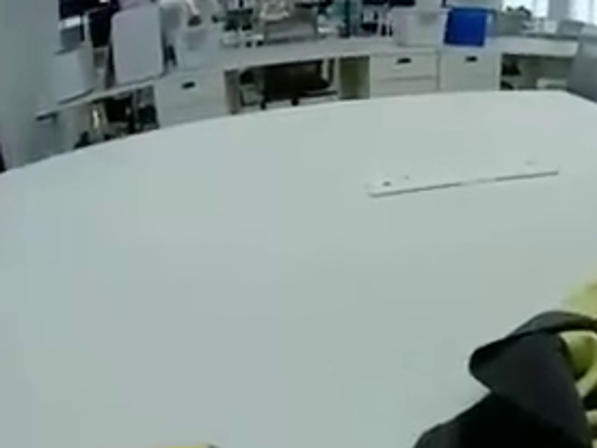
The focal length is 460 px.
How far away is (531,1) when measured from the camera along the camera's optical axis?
5.488 meters

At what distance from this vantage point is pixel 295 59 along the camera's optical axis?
2424mm

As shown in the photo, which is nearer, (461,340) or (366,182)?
(461,340)

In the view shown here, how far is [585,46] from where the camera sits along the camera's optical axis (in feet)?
7.530

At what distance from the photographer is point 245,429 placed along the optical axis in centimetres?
29.1

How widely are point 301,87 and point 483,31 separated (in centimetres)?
140.0

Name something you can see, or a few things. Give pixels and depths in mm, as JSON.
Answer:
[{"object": "crumpled garment", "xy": [580, 414], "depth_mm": 184}]

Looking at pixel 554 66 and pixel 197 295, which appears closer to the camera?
pixel 197 295

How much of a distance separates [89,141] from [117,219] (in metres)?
2.313

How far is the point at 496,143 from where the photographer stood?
75.4 cm

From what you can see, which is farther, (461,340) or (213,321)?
(213,321)

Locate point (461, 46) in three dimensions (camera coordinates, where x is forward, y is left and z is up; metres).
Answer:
(2.430, -0.889, 1.066)

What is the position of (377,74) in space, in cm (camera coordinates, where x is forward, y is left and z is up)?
(239.8, -39.2, 81.9)

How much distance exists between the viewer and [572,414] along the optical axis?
0.187 meters

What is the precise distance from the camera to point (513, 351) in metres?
0.246

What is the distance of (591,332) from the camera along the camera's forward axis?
0.794 feet

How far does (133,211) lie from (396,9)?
93.16 inches

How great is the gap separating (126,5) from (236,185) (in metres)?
2.138
